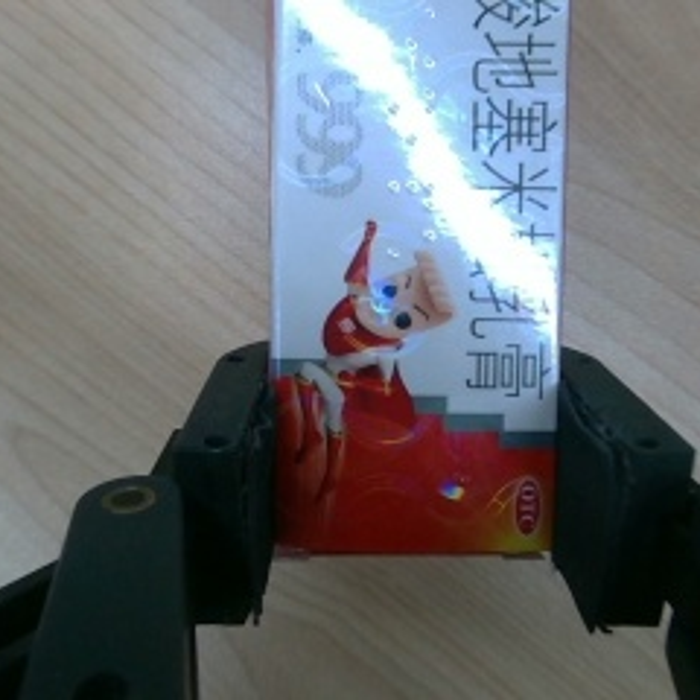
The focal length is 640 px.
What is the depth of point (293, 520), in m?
0.091
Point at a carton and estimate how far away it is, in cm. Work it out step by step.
Position in the image: (418, 138)
Opposite edges: (275, 277), (558, 277)
Size in the image = 558 - 275 = 283 px
Real size ≈ 4.0 cm
Distance = focal length × real size / size in the image = 640 × 4.0 / 283 = 9.0 cm
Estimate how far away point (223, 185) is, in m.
0.143
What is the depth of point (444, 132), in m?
0.087
